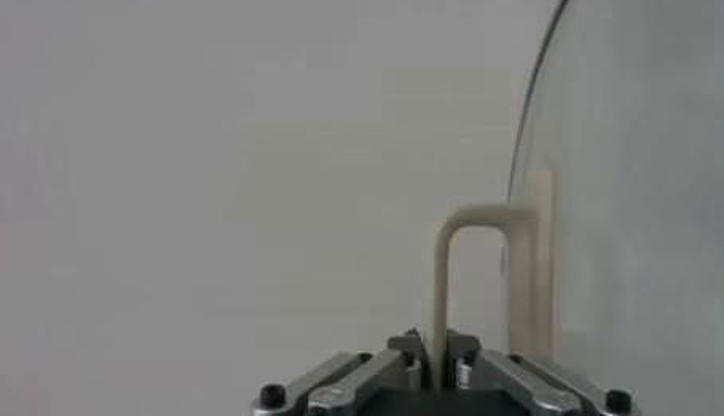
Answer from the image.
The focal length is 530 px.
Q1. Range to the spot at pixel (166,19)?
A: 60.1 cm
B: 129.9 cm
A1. A

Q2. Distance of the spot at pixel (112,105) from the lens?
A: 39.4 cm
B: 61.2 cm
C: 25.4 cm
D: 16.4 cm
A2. B

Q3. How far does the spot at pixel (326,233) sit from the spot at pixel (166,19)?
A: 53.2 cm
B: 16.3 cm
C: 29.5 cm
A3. C

